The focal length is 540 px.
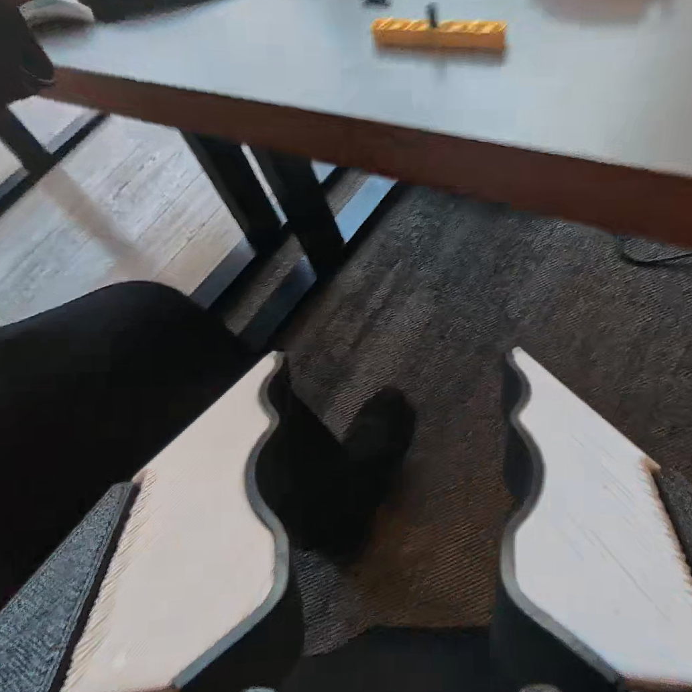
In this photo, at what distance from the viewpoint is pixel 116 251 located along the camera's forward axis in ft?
5.08

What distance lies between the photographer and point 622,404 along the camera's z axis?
822 millimetres

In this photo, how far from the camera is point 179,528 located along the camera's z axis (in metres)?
0.08

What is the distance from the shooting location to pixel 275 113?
296mm

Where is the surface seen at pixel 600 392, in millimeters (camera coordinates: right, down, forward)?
(425, 82, 847)

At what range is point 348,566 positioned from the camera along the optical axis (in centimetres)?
82.6

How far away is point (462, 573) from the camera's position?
2.481 feet

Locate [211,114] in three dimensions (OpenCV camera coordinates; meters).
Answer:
(-0.072, -0.126, 0.335)

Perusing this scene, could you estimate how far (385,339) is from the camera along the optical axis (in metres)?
1.06

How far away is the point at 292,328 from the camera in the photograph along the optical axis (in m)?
1.16

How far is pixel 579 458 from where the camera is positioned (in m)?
0.09
